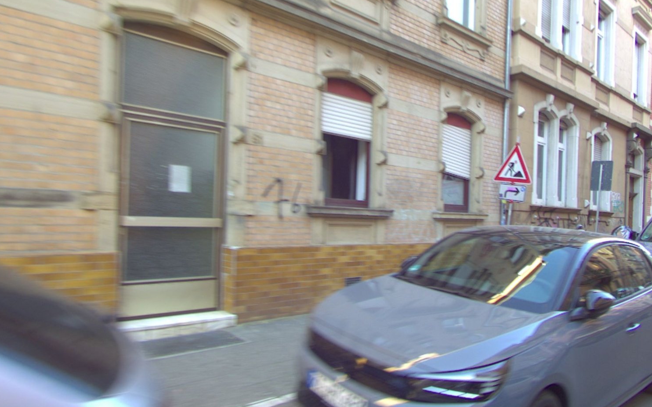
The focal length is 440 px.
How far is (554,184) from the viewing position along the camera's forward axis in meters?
10.6

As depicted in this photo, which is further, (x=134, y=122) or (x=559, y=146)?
(x=559, y=146)

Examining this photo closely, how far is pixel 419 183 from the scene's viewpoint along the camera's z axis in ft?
24.8

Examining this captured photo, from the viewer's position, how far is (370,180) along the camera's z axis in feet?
23.4

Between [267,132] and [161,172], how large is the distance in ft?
4.62

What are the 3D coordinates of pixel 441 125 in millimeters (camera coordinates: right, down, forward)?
(2111, -1372, 7940)

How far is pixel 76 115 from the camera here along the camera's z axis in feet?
14.6

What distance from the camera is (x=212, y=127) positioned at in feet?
17.8

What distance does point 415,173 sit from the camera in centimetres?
753

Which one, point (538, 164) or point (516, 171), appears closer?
point (516, 171)

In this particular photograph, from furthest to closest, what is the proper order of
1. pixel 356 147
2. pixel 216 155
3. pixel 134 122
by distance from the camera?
pixel 356 147 → pixel 216 155 → pixel 134 122

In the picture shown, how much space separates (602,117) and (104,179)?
1342cm

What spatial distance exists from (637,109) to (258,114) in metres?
14.9

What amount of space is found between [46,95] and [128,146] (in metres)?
0.85

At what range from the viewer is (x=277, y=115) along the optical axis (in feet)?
19.1

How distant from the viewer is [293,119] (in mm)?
6000

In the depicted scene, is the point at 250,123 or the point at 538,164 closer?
the point at 250,123

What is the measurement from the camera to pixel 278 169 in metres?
5.84

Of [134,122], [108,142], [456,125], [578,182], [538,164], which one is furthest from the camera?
[578,182]

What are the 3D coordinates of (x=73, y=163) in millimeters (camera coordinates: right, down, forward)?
(-2475, -379, 4395)

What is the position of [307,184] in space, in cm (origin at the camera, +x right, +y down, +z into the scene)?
(-26, -25, 610)

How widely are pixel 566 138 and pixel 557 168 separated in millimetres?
1294

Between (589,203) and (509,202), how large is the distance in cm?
415
